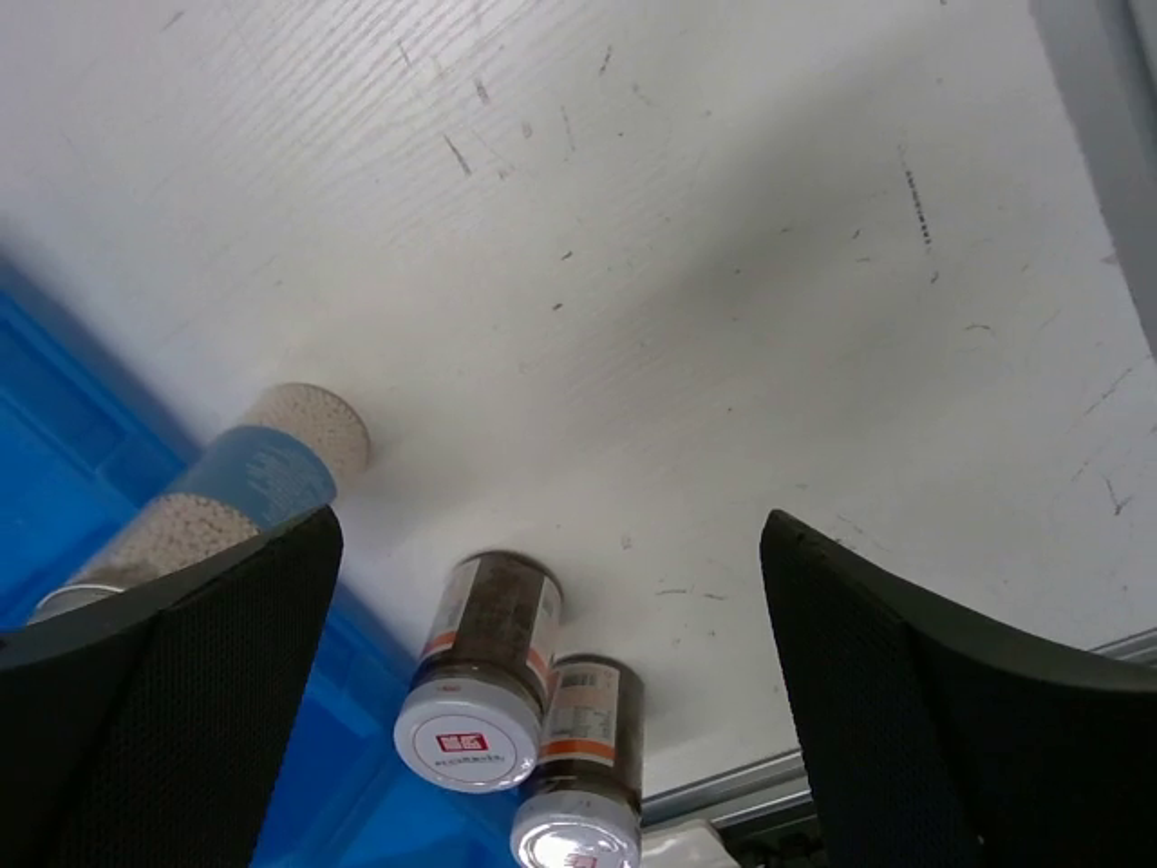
- Actual length of the bottle @ (467, 731), please. [m]
- 0.109 meters.
- Would a 0.03 meters slot accommodate the bottle @ (467, 731) widthwise?
- Nope.
- I'd like the distance from the camera to the bottle @ (467, 731). [m]
- 0.290 meters.
